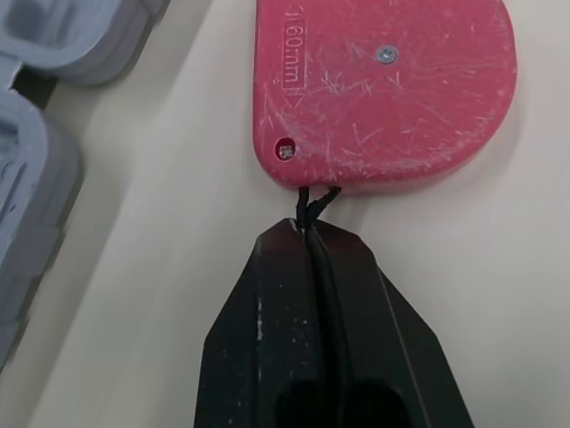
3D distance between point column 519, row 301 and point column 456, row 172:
30 mm
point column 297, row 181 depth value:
97 mm
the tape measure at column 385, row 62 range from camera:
96 mm
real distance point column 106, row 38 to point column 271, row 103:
45 mm
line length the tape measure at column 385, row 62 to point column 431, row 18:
14 mm
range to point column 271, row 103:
98 mm
